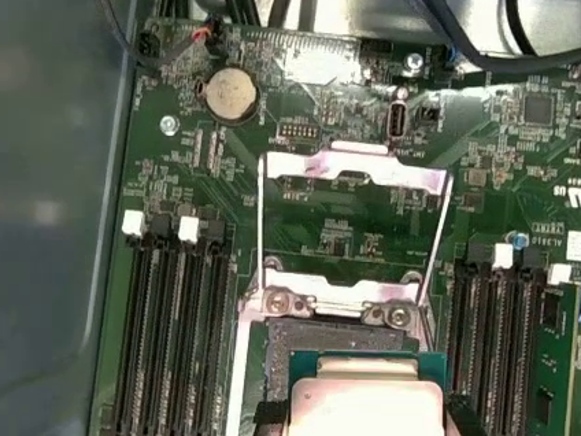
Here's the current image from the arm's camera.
In camera coordinates, the cpu cover at <358, 155> has a depth of 16.6 cm.
The range offset of the surface at <240, 81> beyond the surface at <74, 124> is 2.9 cm.
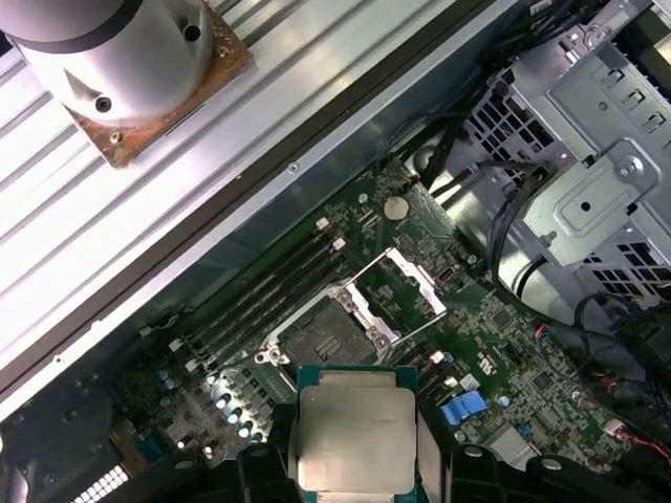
In camera coordinates, the cpu cover at <429, 281> has a depth of 32.4 cm.
The range offset of the surface at <182, 166> beyond the surface at <157, 318> is 6.9 cm.
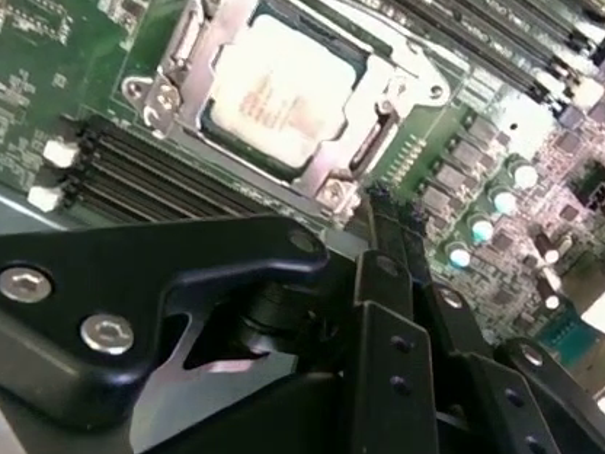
In camera coordinates, the cpu cover at <371, 140> has a depth of 21.5 cm.
The range offset of the surface at <503, 22> beyond the surface at <473, 364> is 9.7 cm.
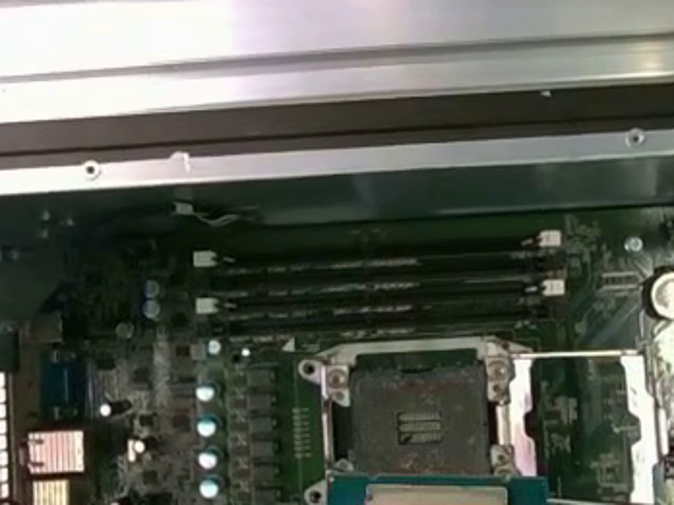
In camera coordinates, the motherboard at <612, 277> has a depth of 33.0 cm.
